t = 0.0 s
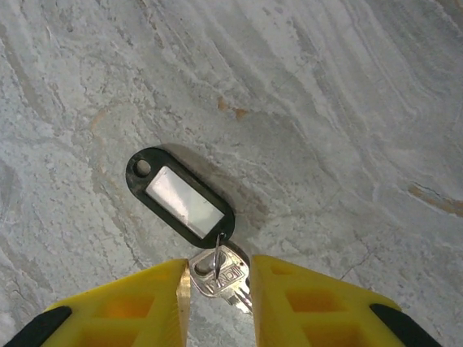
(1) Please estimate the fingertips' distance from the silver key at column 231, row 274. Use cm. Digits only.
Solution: 3.8
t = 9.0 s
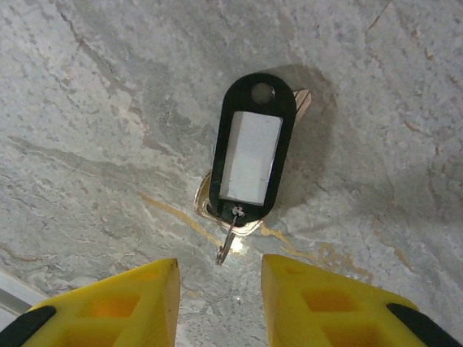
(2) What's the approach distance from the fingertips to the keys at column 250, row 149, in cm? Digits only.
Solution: 2.2
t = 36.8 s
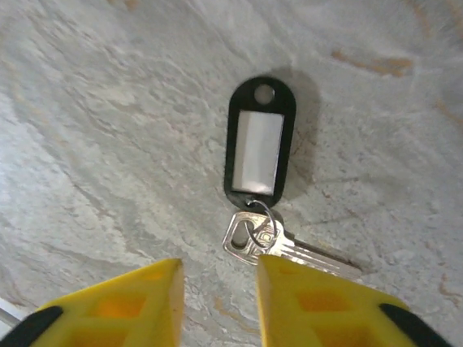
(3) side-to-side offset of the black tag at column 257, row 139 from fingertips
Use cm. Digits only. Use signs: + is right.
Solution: 1.3
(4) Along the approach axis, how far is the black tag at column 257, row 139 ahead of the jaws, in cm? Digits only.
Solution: 3.1
